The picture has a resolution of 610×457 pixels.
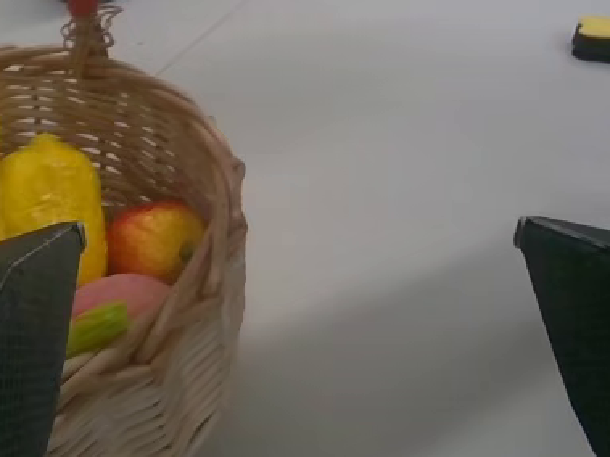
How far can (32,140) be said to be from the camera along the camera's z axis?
28.4 centimetres

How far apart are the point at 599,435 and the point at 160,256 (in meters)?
0.217

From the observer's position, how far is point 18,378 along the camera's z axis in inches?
2.76

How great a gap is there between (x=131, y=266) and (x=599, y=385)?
225mm

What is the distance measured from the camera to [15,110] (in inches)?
11.95

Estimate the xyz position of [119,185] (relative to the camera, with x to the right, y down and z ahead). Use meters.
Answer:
(-0.096, -0.022, 0.322)

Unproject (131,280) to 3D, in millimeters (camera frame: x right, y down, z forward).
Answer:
(-69, 21, 248)

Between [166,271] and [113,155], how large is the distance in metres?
0.077

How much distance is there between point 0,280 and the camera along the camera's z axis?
0.228 feet

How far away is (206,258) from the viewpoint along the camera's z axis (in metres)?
0.204

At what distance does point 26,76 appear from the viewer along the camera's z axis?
0.295 metres

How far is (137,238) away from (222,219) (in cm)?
7.7

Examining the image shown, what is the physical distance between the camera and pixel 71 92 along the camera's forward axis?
0.984 feet

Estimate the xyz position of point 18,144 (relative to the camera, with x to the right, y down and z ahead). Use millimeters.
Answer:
(-148, -44, 313)

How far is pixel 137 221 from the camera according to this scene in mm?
285

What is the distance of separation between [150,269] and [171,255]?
0.011 metres

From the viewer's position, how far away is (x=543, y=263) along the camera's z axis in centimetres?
10.0
